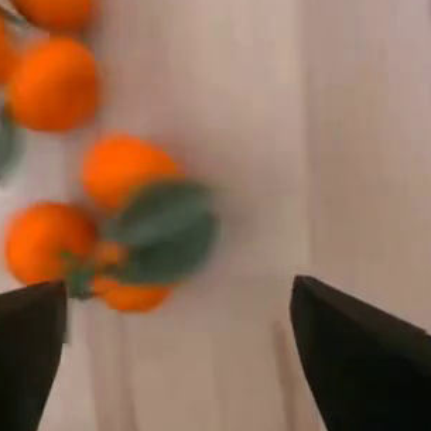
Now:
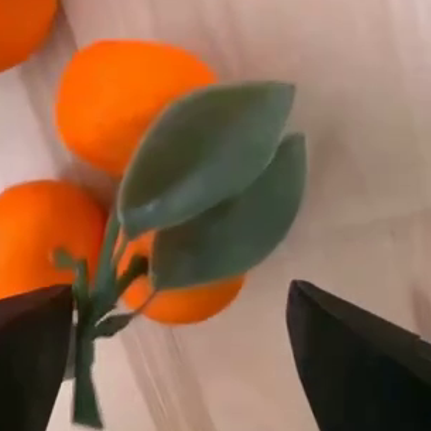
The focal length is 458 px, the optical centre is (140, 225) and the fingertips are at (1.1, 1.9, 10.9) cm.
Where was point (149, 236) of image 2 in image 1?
[120, 250]
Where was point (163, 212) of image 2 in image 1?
[131, 239]
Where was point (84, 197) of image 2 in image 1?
[83, 219]
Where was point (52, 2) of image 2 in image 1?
[93, 102]
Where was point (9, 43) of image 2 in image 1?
[61, 118]
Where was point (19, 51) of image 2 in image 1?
[65, 124]
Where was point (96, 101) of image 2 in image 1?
[105, 166]
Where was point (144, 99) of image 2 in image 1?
[133, 173]
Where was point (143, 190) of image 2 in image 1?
[120, 219]
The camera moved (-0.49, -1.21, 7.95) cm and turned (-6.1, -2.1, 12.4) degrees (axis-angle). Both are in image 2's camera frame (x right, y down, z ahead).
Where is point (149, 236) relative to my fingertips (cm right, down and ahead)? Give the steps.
Same point in image 1: (120, 250)
Lens distortion: small
With the camera's turn undone = (120, 250) rotated by (6.1, 2.1, -12.4) degrees = (137, 203)
Parallax in y = 203 − 236 = -33 px
Pixels from centre = 203 − 225 = -22 px
Depth = (focal length × move down − pixels from centre × move ahead) ÷ parallax = (458 × (-1.21) − (-22) × 7.95) ÷ (-33) = (-554.18 − (-174.9)) ÷ (-33) = -379.28 ÷ (-33) = 11.5 cm
Right of the camera = (x − centre x) × depth ÷ focal length = (149 − 140) × 11.5 ÷ 458 = 0.2 cm
Down from the camera = (y − centre y) × depth ÷ focal length = (236 − 225) × 11.5 ÷ 458 = 0.3 cm
Offset = (right, down, depth) − fingertips = (0.2, 0.3, 11.5) − (1.1, 1.9, 10.9) = (-0.9, -1.6, 0.6) cm
If I closed now, would that point be between the fingertips? maybe
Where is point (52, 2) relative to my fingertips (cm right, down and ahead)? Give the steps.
Same point in image 1: (93, 102)
Lens distortion: small
With the camera's turn undone = (93, 102) rotated by (6.1, 2.1, -12.4) degrees = (77, 61)
Parallax in y = 61 − 2 = 59 px
Pixels from centre = 61 − 225 = -164 px
Depth = (focal length × move down − pixels from centre × move ahead) ÷ parallax = (458 × (-1.21) − (-164) × 7.95) ÷ 59 = (-554.18 − (-1303.8)) ÷ 59 = 749.62 ÷ 59 = 12.7 cm
Right of the camera = (x − centre x) × depth ÷ focal length = (52 − 140) × 12.7 ÷ 458 = -2.4 cm
Down from the camera = (y − centre y) × depth ÷ focal length = (2 − 225) × 12.7 ÷ 458 = -6.2 cm
Offset = (right, down, depth) − fingertips = (-2.4, -6.2, 12.7) − (1.1, 1.9, 10.9) = (-3.5, -8.1, 1.8) cm
If I closed now, would that point be between the fingertips? no
